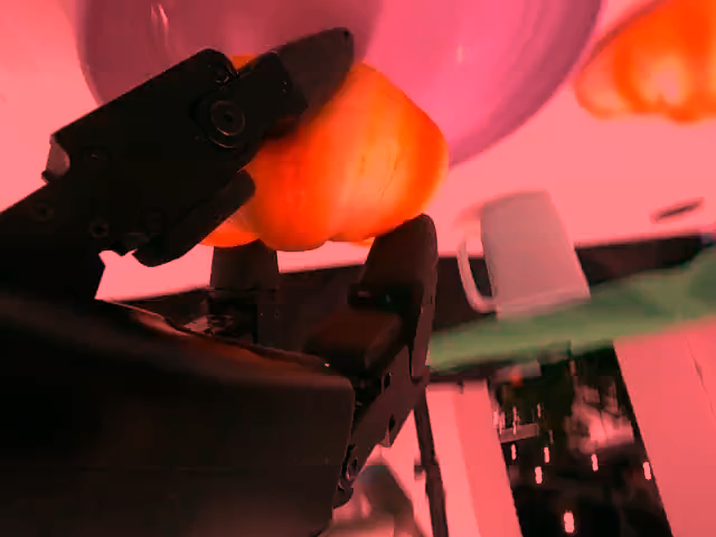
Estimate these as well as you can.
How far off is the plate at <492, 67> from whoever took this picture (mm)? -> About 209 mm.
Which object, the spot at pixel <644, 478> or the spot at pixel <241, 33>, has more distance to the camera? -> The spot at pixel <644, 478>.
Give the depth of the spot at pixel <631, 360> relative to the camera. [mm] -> About 2233 mm.
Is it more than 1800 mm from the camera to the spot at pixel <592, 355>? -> Yes.
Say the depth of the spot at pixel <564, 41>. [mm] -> About 184 mm.
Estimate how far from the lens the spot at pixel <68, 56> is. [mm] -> About 180 mm.
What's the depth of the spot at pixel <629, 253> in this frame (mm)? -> About 776 mm.
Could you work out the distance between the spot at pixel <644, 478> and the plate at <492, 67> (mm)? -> About 4499 mm.
